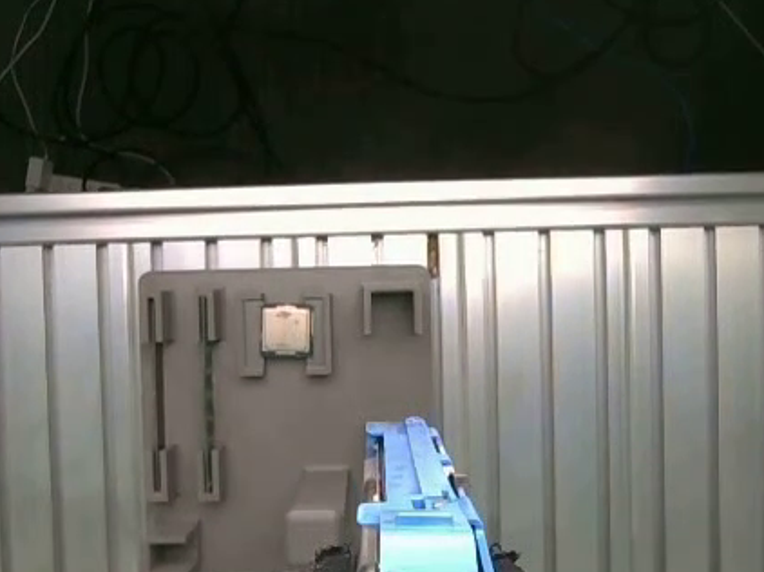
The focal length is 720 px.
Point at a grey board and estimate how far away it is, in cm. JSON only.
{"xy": [252, 433], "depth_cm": 50.9}
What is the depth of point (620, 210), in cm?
51.3
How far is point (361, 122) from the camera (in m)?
1.336
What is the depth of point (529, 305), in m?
0.516
